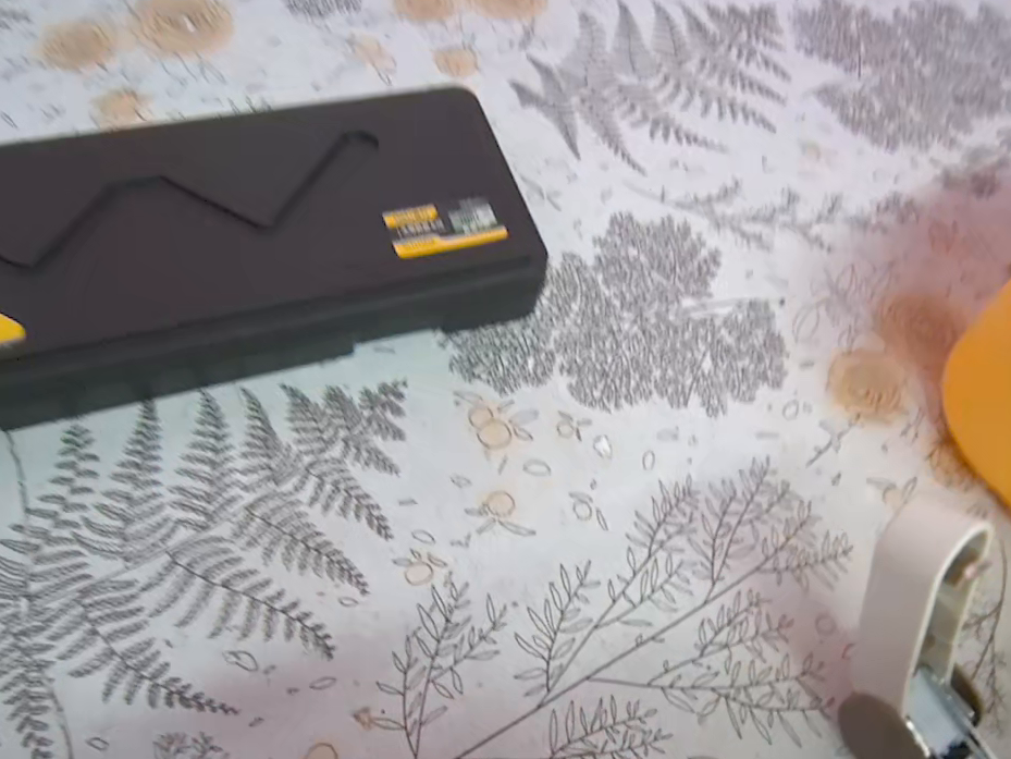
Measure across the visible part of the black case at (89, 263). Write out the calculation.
Real size ≈ 8.9 cm
Edge pixels: (62, 138), (121, 403)
Size in pixels = √((121 - 62)² + (403 - 138)²) = 271 px
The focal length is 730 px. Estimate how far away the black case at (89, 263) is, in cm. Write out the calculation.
Depth = focal length × real size / size in pixels = 730 × 8.9 / 271 = 24.0 cm
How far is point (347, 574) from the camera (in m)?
0.218
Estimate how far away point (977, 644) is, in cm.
23.2
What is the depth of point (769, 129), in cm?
32.9
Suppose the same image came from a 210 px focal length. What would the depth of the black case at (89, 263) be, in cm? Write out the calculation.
Depth = focal length × real size / size in pixels = 210 × 8.9 / 271 = 6.9 cm
